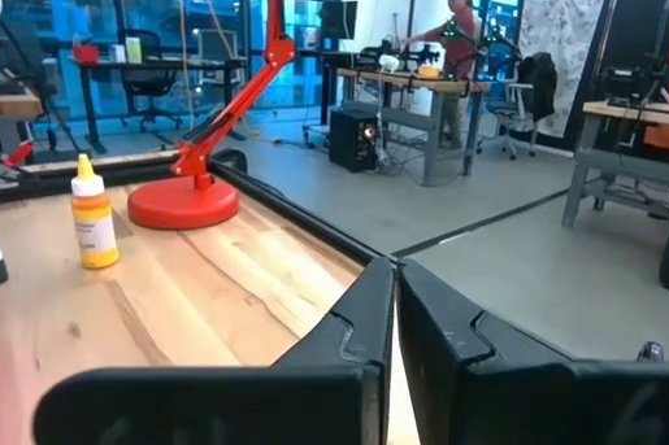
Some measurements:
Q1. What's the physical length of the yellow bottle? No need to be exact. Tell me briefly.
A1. It's 0.12 meters long.

